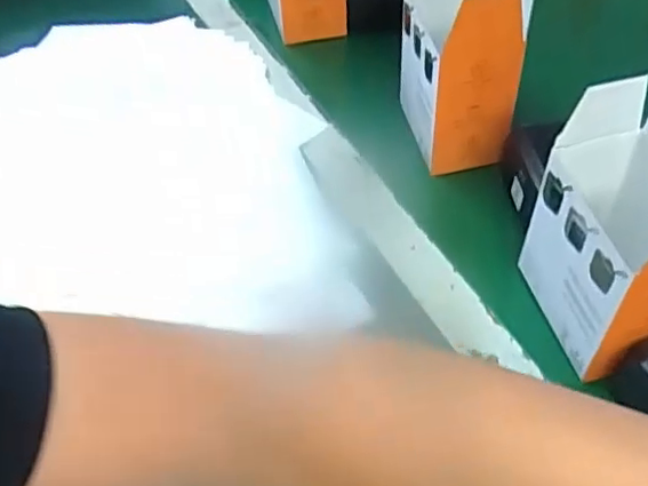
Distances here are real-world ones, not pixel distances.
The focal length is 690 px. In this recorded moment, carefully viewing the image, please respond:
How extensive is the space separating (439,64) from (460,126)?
5.9cm

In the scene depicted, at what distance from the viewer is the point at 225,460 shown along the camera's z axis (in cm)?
24.8

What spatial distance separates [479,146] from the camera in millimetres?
534

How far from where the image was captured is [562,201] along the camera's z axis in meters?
0.394

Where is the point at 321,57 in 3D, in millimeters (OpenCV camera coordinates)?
(-1, -186, 713)

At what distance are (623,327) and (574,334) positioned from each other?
0.041m

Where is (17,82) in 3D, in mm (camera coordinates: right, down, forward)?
(-276, -143, 650)

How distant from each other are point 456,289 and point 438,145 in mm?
128

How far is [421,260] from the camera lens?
1.596 feet

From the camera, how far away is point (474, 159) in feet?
1.788

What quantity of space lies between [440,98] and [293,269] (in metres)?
0.234

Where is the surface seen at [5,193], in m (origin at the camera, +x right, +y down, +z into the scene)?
(-0.299, -0.045, 0.670)

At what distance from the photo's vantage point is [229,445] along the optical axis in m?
0.247

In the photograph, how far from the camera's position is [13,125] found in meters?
0.620

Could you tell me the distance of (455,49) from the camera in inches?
18.47

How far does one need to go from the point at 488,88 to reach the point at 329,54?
0.252m

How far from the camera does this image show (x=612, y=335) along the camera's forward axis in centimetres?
38.9
